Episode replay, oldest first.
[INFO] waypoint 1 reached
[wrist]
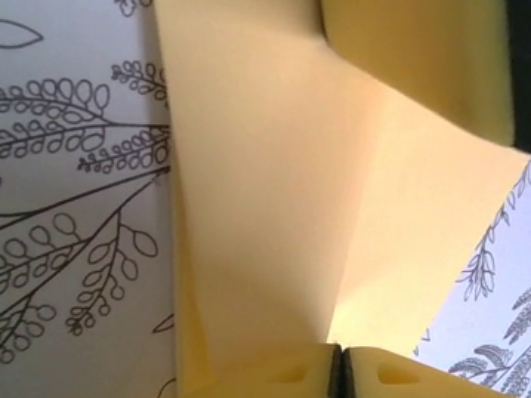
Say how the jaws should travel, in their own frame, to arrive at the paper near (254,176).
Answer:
Left 1.4 centimeters, up 3.0 centimeters, forward 1.1 centimeters.
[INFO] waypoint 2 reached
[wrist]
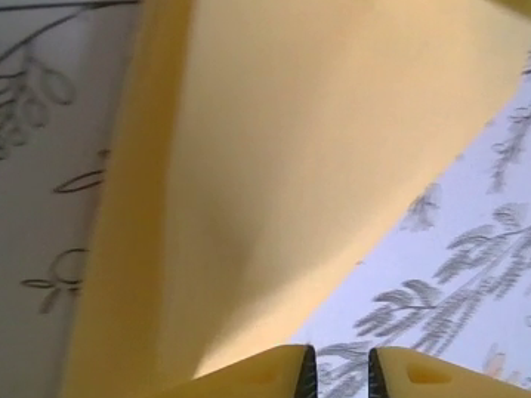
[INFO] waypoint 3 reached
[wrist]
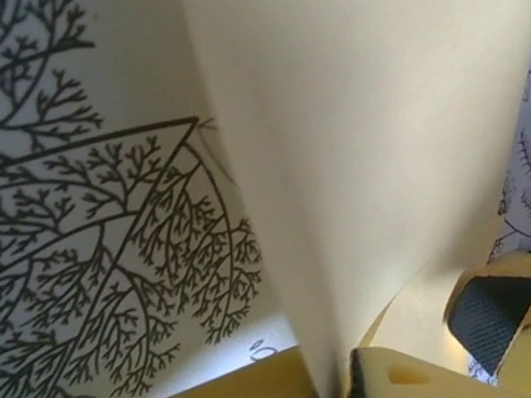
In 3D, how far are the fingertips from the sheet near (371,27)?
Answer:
5.7 centimeters.
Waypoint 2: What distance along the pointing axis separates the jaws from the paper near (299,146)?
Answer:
2.2 centimeters.
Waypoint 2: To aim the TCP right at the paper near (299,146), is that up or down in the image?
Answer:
Up.
